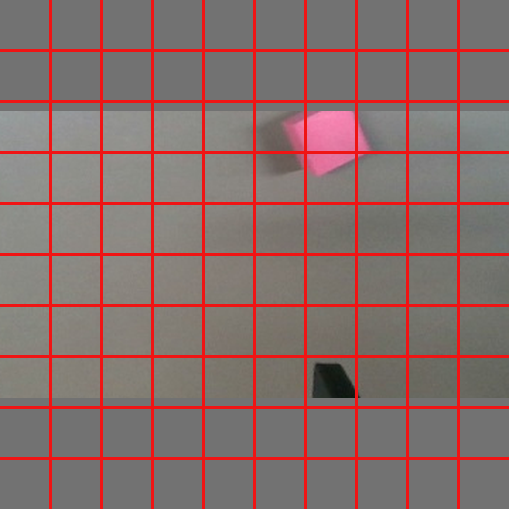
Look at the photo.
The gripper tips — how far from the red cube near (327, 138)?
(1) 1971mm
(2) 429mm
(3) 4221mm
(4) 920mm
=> 2
